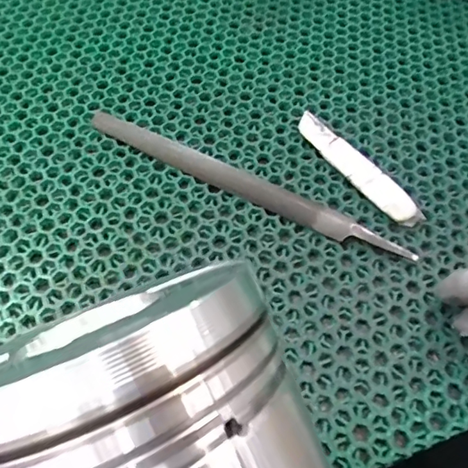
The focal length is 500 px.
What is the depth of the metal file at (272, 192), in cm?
34.4
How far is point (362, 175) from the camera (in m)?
0.345
